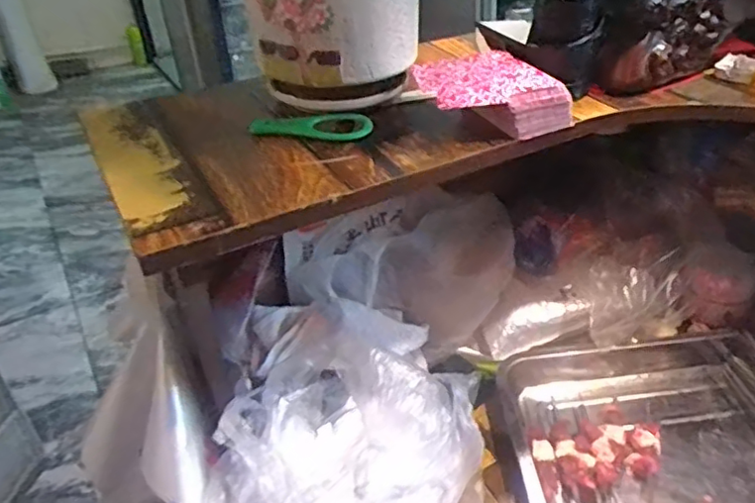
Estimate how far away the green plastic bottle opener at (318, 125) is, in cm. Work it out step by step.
Edges: (248, 127), (373, 127)
Actual size ≈ 10.2 cm
Size in the image = 373 − 248 = 125 px
Focal length ≈ 610 px
Depth = focal length × actual size ÷ size in the image = 610 × 10.2 ÷ 125 = 49.8 cm
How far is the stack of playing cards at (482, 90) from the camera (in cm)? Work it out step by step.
Edges: (416, 64), (570, 125)
Actual size ≈ 13.9 cm
Size in the image = √((570 − 416)² + (125 − 64)²) = 166 px
Depth = focal length × actual size ÷ size in the image = 610 × 13.9 ÷ 166 = 51.1 cm
